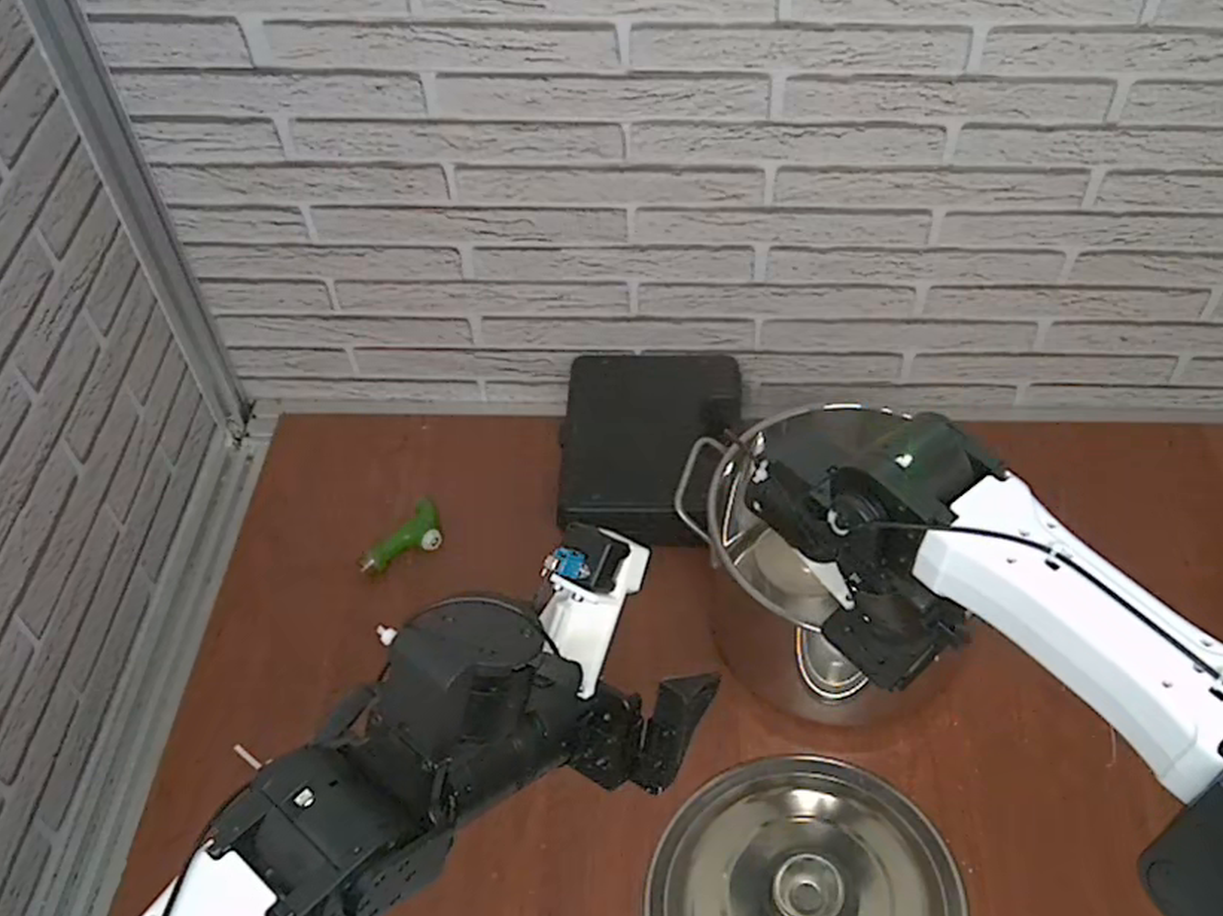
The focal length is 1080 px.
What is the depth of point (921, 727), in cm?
98.6
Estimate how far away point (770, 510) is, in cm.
68.1
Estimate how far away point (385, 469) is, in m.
1.172
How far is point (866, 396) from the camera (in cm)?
124.6
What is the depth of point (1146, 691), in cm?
50.7
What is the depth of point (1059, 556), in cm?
54.4
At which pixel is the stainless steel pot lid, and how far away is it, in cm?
(809, 915), 85.8 cm
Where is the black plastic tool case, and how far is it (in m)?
(630, 420), 1.160 m
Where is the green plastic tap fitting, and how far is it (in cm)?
(420, 529), 109.3 cm
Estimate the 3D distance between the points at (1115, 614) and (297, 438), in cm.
96.2
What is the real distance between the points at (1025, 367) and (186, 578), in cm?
94.6
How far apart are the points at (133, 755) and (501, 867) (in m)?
0.369
